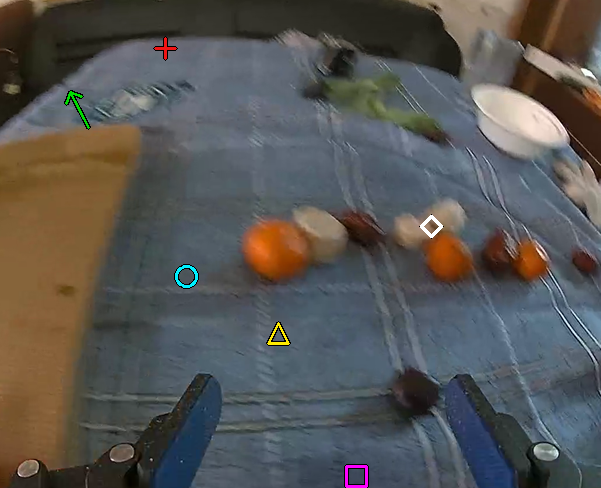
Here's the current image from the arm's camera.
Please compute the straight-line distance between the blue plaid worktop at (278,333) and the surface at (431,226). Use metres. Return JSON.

{"result_m": 0.139}

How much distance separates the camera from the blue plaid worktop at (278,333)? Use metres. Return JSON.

{"result_m": 0.187}

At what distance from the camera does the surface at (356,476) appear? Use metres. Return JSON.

{"result_m": 0.134}

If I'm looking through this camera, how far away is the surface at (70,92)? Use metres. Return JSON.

{"result_m": 0.404}

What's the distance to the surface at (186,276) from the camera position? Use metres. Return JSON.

{"result_m": 0.208}

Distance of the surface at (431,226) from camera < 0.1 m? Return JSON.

{"result": false}

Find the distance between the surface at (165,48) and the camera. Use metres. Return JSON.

{"result_m": 0.554}

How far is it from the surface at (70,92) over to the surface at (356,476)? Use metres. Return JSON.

{"result_m": 0.552}

